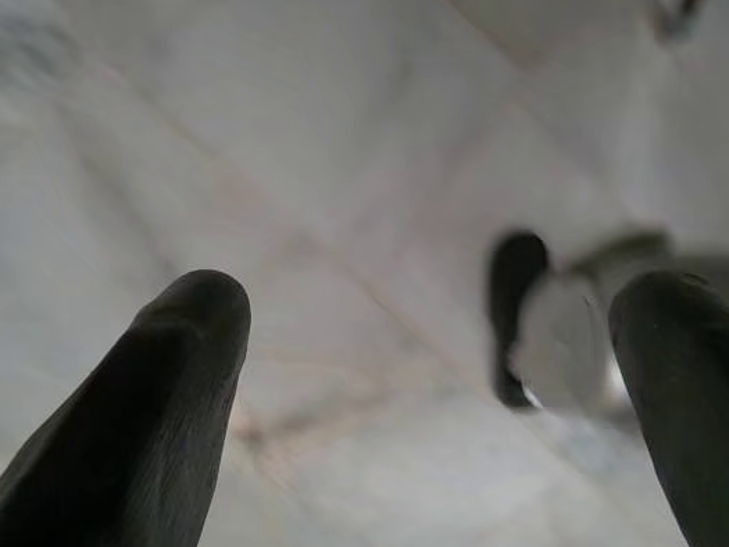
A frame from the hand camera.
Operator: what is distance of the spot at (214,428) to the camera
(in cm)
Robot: 8.4
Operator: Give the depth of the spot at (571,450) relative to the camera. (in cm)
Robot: 62.0
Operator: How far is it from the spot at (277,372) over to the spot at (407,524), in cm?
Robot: 22.5
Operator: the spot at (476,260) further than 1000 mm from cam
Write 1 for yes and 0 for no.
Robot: 0
